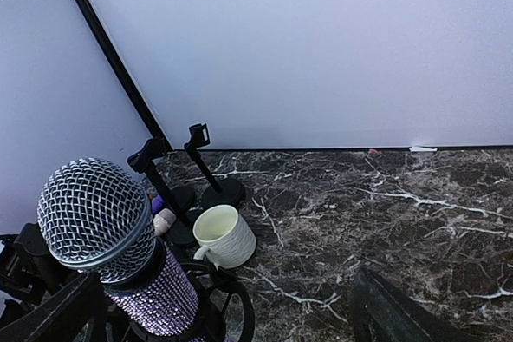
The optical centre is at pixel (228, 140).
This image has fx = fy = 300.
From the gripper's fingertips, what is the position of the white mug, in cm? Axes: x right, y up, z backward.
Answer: (-0.1, -11.9, -39.7)
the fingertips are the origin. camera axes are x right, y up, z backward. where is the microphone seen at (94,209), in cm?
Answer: (-5.2, 2.5, -1.2)
